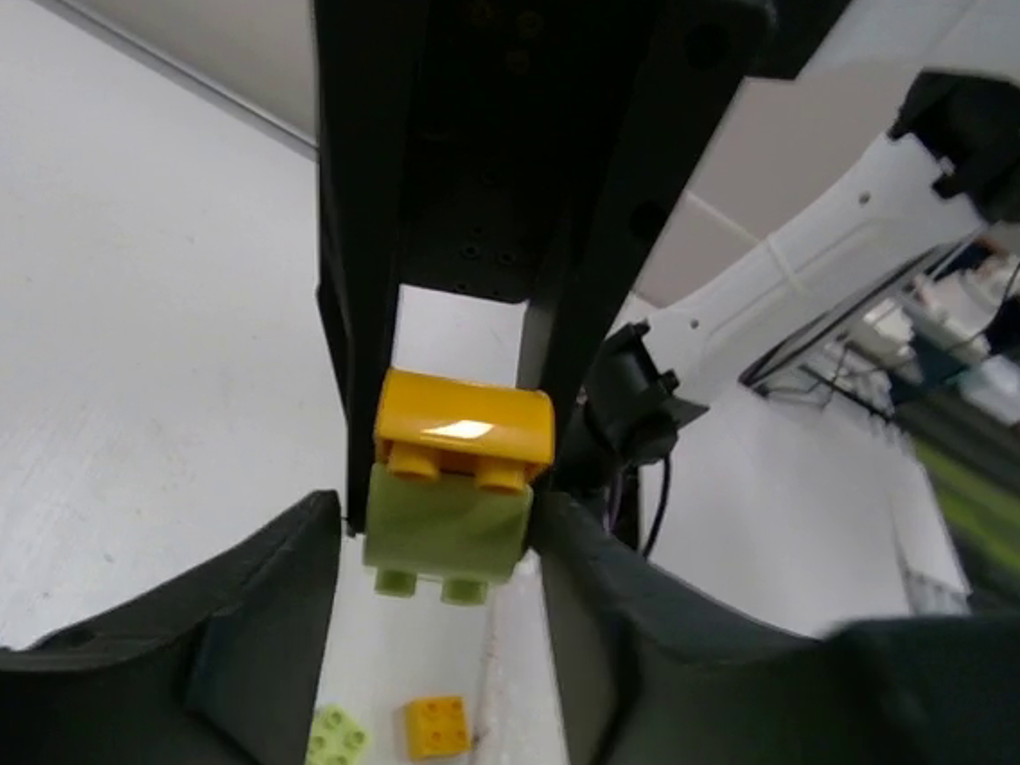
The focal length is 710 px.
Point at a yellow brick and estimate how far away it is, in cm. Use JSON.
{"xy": [439, 724], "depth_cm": 40.8}
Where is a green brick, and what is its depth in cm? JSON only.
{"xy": [338, 738], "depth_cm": 37.4}
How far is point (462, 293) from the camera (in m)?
0.199
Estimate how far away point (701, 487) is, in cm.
68.3
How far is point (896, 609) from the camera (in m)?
0.736
